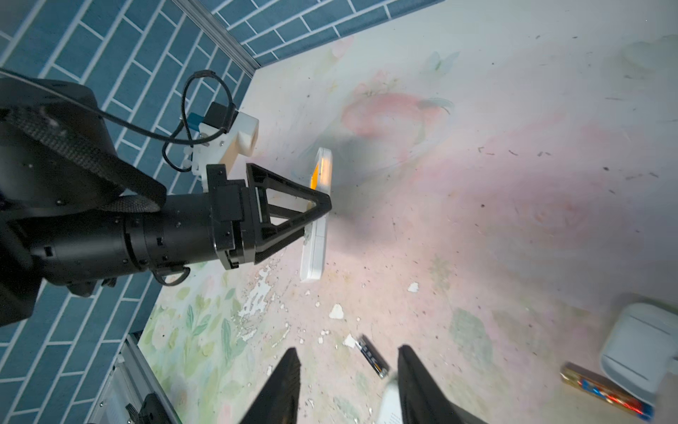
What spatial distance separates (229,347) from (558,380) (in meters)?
0.406

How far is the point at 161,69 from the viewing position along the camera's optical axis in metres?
0.553

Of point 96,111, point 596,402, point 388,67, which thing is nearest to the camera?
point 96,111

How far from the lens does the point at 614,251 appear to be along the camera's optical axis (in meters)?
0.185

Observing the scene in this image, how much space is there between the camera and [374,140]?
13.87 inches

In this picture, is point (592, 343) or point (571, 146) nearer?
point (592, 343)

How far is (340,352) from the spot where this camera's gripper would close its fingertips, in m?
0.205

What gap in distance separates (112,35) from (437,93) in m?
0.647

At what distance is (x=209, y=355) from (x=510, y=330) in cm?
43.3

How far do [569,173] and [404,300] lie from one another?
18.9 cm

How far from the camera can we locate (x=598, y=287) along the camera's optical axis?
0.604 ft

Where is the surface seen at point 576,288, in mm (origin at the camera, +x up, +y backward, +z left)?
(-49, -190, -185)

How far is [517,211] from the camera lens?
22.8 centimetres

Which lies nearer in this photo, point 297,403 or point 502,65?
point 297,403

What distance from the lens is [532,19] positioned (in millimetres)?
281

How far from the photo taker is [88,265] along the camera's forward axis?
165mm

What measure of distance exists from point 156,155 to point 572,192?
0.751 metres

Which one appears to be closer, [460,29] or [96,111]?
[96,111]

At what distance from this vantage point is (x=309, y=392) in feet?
0.929

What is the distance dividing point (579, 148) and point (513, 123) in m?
0.062

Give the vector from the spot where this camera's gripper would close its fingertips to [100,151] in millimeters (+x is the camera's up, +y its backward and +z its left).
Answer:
(89, -43, 139)

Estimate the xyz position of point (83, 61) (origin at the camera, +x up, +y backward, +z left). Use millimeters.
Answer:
(289, -459, 501)

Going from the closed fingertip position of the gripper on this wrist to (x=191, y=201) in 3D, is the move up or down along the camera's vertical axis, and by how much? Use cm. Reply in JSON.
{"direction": "up", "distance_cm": 6.5}

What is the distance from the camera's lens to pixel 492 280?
0.222m

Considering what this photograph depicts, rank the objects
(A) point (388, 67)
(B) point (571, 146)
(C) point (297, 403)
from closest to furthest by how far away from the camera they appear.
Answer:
(C) point (297, 403) → (B) point (571, 146) → (A) point (388, 67)

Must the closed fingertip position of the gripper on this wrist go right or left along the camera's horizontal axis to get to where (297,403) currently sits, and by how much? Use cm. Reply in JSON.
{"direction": "left", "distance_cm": 1.7}

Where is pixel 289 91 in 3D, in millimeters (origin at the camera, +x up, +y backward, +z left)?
(272, -530, 124)
